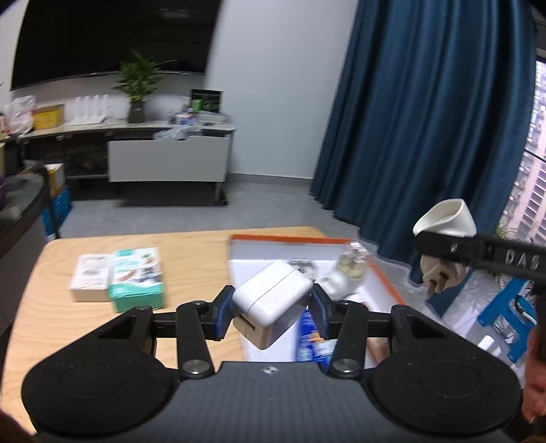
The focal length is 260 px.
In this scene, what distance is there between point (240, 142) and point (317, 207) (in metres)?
0.71

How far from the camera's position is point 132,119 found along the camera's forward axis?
1152 mm

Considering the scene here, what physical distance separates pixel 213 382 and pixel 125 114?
5.598ft

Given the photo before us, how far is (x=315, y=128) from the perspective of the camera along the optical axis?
5.820 ft

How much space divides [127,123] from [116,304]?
127.3cm

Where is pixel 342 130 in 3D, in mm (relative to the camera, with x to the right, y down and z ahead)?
(462, -686, 1554)

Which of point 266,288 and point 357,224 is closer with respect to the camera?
point 266,288

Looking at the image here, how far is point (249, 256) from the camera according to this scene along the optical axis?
1.413 feet

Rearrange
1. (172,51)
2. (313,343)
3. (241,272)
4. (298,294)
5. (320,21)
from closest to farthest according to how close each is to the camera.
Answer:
(298,294), (313,343), (241,272), (172,51), (320,21)

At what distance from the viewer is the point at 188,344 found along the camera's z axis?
0.07 metres

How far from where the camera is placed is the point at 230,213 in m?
1.43

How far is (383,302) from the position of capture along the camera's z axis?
368 mm

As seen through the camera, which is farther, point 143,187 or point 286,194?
point 286,194

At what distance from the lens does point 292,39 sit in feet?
4.39

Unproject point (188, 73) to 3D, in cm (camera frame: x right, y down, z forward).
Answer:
(-50.9, -96.5, 125.9)

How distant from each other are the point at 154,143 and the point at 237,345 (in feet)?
3.55

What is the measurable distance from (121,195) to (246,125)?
94.3 cm

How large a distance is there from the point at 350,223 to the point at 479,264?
1.59m

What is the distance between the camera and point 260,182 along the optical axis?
1915 mm

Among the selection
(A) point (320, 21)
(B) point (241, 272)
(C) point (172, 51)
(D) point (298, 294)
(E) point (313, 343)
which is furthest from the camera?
(A) point (320, 21)

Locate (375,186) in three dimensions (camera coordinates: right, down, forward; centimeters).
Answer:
(59.2, -27.1, 137.1)

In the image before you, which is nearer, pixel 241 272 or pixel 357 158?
pixel 241 272

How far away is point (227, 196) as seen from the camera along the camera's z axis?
1.61m
